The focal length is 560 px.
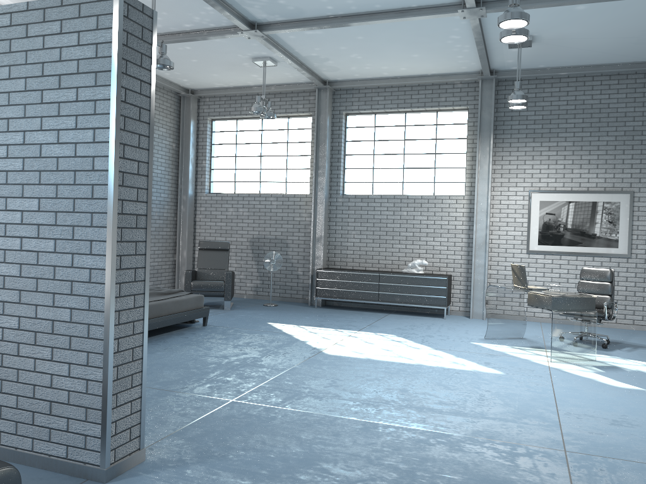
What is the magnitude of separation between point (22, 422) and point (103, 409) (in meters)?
0.56

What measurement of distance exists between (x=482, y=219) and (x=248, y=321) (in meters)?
4.08

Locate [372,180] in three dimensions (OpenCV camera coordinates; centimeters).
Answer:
(89, -111, 1006)

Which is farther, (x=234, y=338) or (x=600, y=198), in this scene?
(x=600, y=198)

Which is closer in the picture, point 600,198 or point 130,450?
point 130,450

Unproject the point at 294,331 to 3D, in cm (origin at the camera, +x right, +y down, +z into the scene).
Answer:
(-37, 118, 737)

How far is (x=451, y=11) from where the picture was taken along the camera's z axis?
6.46 m

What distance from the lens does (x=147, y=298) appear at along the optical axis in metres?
3.10

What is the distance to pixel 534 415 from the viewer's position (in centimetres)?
418

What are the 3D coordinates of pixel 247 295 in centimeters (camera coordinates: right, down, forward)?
(-144, 102, 1071)

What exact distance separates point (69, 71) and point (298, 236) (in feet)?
24.7

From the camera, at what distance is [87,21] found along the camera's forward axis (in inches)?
113

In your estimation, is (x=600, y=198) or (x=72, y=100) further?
(x=600, y=198)

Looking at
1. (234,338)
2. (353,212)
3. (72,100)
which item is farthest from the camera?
(353,212)

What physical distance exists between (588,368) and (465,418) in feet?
7.96

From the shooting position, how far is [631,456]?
3.45 meters

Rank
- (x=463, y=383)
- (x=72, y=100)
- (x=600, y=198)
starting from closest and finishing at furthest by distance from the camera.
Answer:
(x=72, y=100), (x=463, y=383), (x=600, y=198)

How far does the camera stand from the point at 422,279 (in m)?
9.07

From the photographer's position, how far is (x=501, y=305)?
24.2 ft

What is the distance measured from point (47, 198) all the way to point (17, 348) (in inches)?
33.0

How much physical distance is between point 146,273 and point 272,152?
25.9 ft

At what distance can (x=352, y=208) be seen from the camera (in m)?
10.0

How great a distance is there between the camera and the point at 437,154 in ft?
31.7
